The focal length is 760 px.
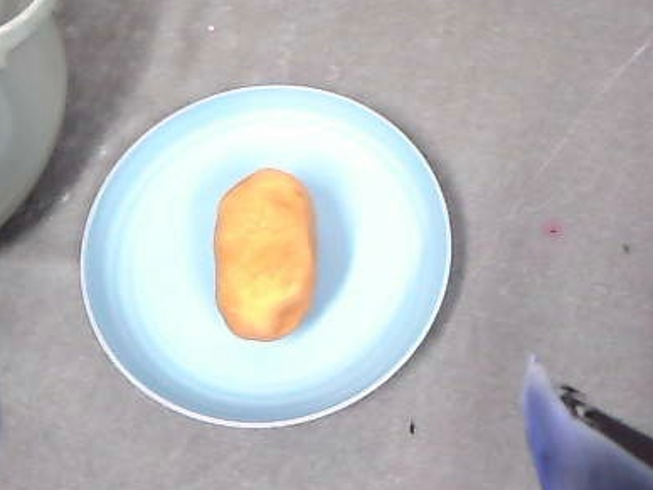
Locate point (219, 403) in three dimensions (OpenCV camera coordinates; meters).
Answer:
(-0.055, 0.081, 0.384)

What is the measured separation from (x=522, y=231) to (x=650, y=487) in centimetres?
33.5

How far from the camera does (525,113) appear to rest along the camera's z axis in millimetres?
453

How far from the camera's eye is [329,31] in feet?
1.602

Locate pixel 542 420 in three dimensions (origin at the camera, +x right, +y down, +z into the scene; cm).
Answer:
(3.4, 2.8, 12.5)

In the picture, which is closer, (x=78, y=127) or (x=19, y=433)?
(x=19, y=433)

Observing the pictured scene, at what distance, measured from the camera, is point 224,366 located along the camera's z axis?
398 millimetres

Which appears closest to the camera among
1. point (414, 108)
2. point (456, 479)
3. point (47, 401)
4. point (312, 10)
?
point (456, 479)

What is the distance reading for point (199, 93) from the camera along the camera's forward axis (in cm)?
47.7

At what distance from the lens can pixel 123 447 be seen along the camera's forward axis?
39.1 cm

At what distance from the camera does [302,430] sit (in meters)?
0.389

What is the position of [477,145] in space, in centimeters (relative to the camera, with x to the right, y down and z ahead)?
(8.7, -5.7, 44.8)

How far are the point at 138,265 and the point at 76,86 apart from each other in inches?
5.58

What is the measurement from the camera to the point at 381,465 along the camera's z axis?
38.0cm

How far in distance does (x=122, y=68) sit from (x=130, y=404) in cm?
22.2

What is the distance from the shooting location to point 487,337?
403 mm

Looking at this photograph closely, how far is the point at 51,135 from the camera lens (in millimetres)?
427

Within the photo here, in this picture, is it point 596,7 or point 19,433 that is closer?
point 19,433

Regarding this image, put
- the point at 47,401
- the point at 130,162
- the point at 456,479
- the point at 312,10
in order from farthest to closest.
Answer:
the point at 312,10 → the point at 130,162 → the point at 47,401 → the point at 456,479

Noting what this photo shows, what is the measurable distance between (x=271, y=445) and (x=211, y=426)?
33 millimetres

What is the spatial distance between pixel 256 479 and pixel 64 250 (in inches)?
6.92

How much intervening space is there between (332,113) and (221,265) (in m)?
0.123

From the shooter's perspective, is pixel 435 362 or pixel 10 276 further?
pixel 10 276
